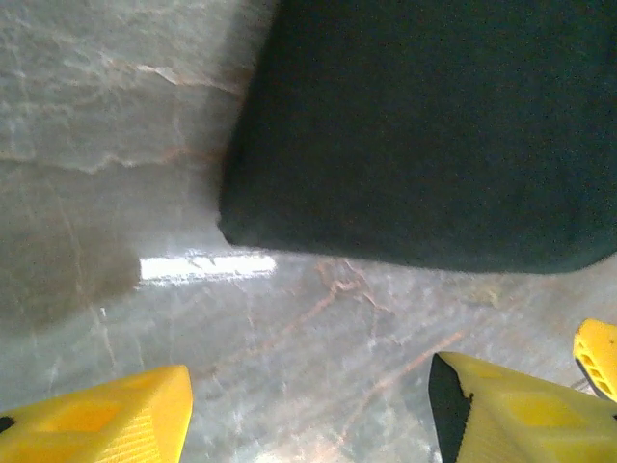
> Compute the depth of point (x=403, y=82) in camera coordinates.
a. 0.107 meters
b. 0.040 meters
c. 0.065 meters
a. 0.107 meters
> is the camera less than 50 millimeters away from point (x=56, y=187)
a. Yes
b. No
b. No
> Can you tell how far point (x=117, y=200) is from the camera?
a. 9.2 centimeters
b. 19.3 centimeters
a. 9.2 centimeters
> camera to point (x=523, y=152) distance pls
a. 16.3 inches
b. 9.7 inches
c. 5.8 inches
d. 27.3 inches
c. 5.8 inches
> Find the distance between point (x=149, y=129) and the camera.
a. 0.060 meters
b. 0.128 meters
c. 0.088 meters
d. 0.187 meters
c. 0.088 meters
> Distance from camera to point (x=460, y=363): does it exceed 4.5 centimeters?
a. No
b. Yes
b. Yes
